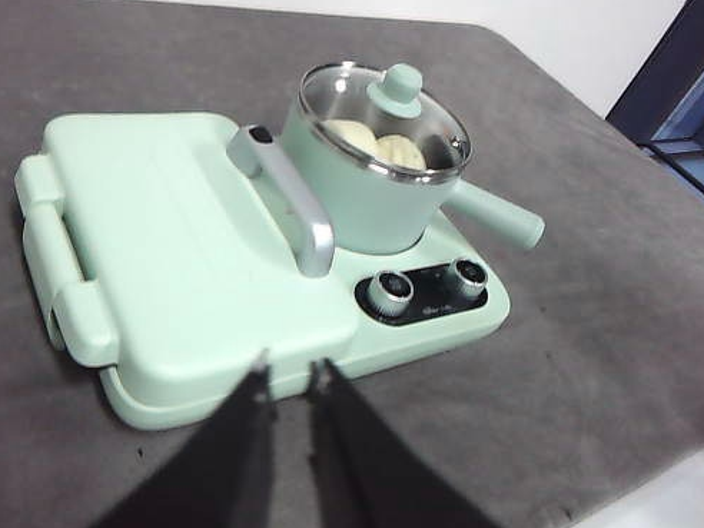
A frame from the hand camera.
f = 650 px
Q: Please work out how wide the green knob is. No need to be exact. Tell me briefly.
A: roughly 2 inches
Q: How far into the scene is the lid at [377, 116], counting from the camera? No need to be exact. Tell me briefly.
A: 21 inches from the camera.
